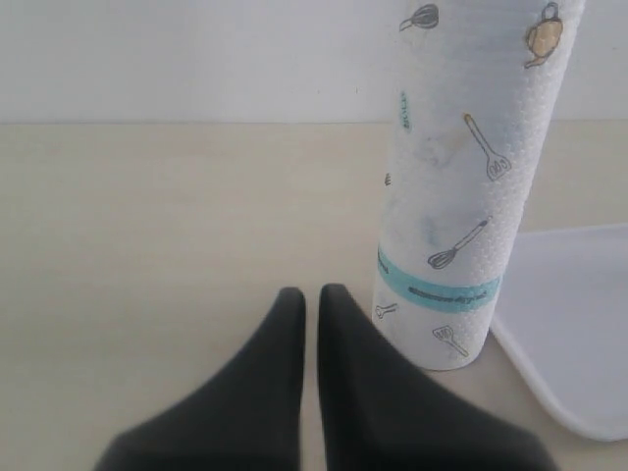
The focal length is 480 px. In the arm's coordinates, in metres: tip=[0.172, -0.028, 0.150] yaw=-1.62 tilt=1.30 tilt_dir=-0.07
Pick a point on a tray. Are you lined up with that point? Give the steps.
Tray: at (579, 324)
Where the gripper would land if lowered straight down: below the picture
Gap right in the picture ≈ 0.206 m
Gap up in the picture ≈ 0.167 m
Picture right, in the arm's axes = (cos(yaw), sin(yaw)) = (cos(-1.62), sin(-1.62)) = (-0.049, -0.999)
Picture up, in the arm's axes = (-sin(yaw), cos(yaw)) = (0.999, -0.049)
Move = gap right * picture right + gap up * picture up = 0.206 * (-0.049, -0.999) + 0.167 * (0.999, -0.049) = (0.157, -0.214) m
New position = tip + move = (0.172, -0.028) + (0.157, -0.214) = (0.329, -0.242) m
Distance to move = sqrt(0.157^2 + (-0.214)^2) = 0.265 m
Lined up (within 0.02 m)? 0.265 >= 0.02, so no
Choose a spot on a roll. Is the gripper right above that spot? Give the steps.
Roll: at (471, 186)
Where the gripper would land if lowered straight down: below the picture
Gap right in the picture ≈ 0.082 m
Gap up in the picture ≈ 0.130 m
Picture right, in the arm's axes = (cos(yaw), sin(yaw)) = (cos(-1.62), sin(-1.62)) = (-0.049, -0.999)
Picture up, in the arm's axes = (-sin(yaw), cos(yaw)) = (0.999, -0.049)
Move = gap right * picture right + gap up * picture up = 0.082 * (-0.049, -0.999) + 0.130 * (0.999, -0.049) = (0.126, -0.088) m
New position = tip + move = (0.172, -0.028) + (0.126, -0.088) = (0.298, -0.116) m
Distance to move = sqrt(0.126^2 + (-0.088)^2) = 0.154 m
Lined up (within 0.02 m)? 0.154 >= 0.02, so no
